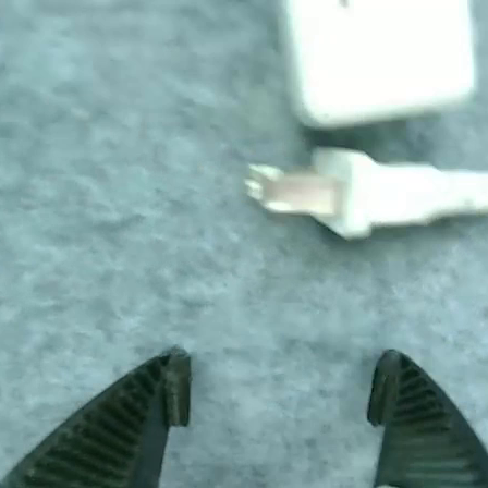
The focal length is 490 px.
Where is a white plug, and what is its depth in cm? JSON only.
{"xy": [368, 60], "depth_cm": 8.2}
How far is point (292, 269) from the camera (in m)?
0.115
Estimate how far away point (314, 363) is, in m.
0.123
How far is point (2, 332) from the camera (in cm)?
11.9
